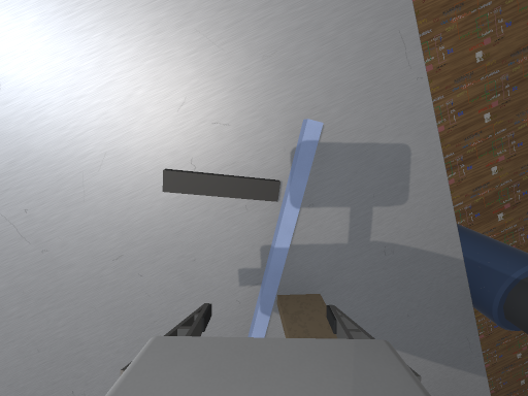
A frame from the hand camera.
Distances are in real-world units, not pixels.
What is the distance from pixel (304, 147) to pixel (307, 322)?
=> about 0.152 m
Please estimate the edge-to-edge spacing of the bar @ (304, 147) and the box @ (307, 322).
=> about 0.006 m
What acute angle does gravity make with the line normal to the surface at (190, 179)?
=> about 0 degrees
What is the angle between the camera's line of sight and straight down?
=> about 17 degrees
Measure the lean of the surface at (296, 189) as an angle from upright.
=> about 89 degrees
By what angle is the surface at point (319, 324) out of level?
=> about 90 degrees
